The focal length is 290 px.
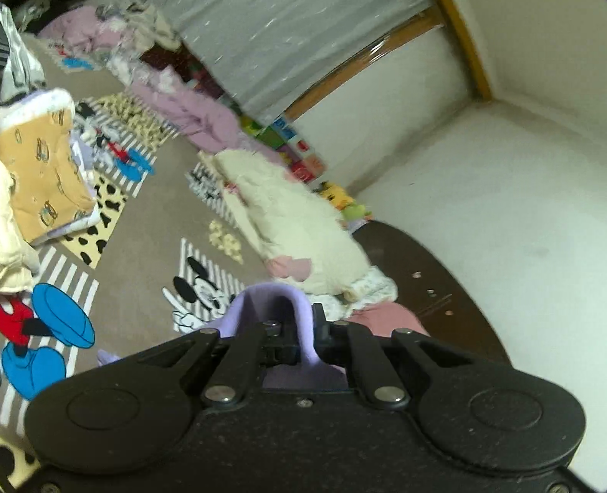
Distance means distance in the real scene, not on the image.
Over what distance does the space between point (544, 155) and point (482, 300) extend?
3.404 feet

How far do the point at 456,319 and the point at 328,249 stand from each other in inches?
25.76

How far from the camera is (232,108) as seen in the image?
5.032 feet

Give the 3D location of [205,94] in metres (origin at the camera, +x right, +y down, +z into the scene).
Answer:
(-0.572, -0.884, 1.440)

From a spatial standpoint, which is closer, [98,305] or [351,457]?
[351,457]

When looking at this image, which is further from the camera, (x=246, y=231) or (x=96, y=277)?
(x=246, y=231)

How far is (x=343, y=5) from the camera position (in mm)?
1245

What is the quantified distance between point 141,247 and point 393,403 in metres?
0.597

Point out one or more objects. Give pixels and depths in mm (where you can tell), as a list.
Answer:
- dark round table [431, 272]: 1331 mm
- cream quilt [296, 226]: 1091 mm
- lilac sweatshirt [272, 303]
- cartoon-print blanket [151, 234]: 586 mm
- orange folded garment [39, 180]

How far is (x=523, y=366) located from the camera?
85.1 cm

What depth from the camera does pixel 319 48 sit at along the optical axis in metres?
1.358

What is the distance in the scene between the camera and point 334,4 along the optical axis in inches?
48.50

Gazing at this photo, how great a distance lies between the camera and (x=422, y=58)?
1.609 meters

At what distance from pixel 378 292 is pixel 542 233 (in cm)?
92.1

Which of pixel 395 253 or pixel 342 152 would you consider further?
pixel 342 152

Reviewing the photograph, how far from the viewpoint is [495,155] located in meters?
1.477

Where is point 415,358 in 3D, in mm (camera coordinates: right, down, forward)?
(33, 33, 74)

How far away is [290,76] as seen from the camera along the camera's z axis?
142.6 centimetres
